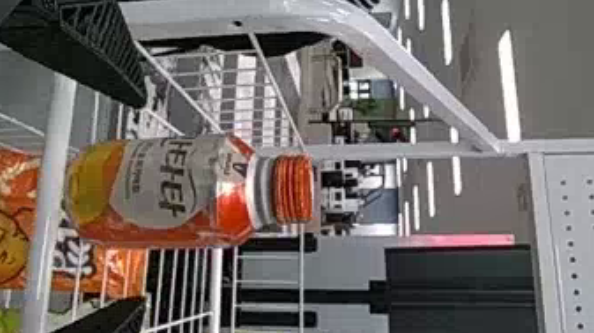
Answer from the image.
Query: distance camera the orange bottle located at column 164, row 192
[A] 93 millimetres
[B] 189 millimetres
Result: [B] 189 millimetres
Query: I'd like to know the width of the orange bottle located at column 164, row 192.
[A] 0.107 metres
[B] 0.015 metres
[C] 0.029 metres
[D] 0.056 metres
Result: [D] 0.056 metres
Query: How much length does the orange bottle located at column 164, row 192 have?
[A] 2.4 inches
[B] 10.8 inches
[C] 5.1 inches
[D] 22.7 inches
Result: [C] 5.1 inches
